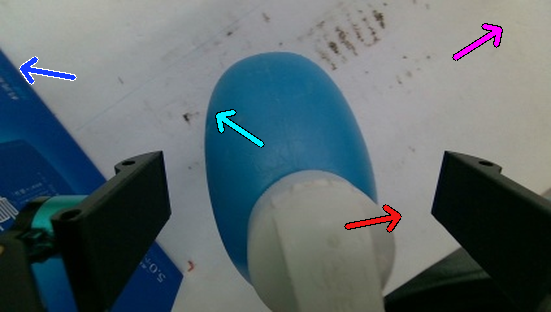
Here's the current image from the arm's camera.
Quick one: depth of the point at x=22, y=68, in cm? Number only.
21.2
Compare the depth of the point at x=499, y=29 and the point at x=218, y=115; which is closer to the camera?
point at x=218, y=115
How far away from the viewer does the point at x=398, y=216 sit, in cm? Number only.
27.2
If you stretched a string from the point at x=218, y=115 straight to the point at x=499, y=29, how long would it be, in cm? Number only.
28.7
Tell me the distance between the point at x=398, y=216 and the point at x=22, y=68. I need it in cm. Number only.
33.9
